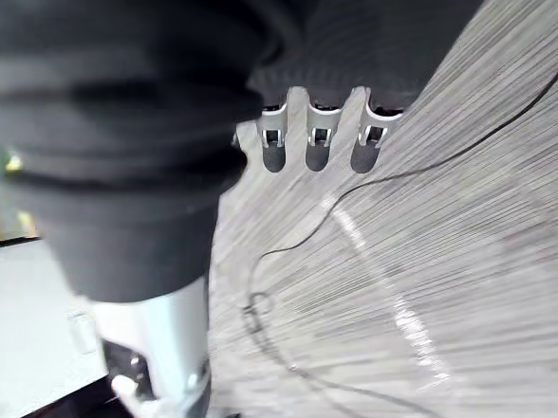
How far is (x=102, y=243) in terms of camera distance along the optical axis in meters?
0.060

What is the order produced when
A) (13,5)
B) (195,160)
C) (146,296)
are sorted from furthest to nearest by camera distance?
1. (146,296)
2. (195,160)
3. (13,5)

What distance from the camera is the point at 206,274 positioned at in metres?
0.092

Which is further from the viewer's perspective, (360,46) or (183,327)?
(183,327)

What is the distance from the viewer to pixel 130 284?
0.073 metres

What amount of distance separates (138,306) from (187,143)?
2.12 inches

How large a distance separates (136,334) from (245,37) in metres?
0.085

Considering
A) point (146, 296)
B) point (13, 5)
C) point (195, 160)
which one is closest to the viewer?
point (13, 5)

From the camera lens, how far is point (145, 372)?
0.305 ft

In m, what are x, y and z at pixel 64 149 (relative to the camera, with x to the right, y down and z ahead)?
(-0.036, -0.010, 0.048)

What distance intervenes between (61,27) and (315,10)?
0.142ft

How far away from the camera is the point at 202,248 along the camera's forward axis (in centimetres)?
8.3

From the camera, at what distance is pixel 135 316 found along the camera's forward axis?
82 mm

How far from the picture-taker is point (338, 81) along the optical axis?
0.078 meters

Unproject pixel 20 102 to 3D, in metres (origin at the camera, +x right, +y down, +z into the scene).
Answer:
(-0.039, -0.016, 0.043)

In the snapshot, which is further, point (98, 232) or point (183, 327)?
point (183, 327)

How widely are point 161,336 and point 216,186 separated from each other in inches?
2.25

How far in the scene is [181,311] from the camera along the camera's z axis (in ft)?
0.286

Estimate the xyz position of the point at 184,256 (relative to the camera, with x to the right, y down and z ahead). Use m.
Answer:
(-0.024, 0.012, 0.073)

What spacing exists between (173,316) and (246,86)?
0.069 m

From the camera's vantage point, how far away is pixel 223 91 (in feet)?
0.174

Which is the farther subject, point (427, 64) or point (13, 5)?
point (427, 64)
